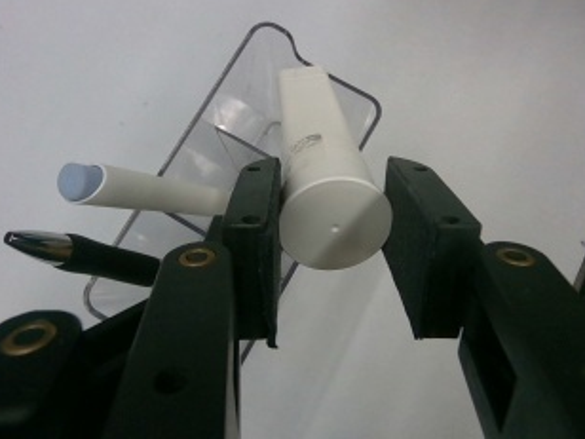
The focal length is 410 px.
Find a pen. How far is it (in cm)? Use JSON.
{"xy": [82, 255], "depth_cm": 12.6}
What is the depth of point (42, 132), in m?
0.255
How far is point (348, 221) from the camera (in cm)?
8.3
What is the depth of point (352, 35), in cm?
27.2
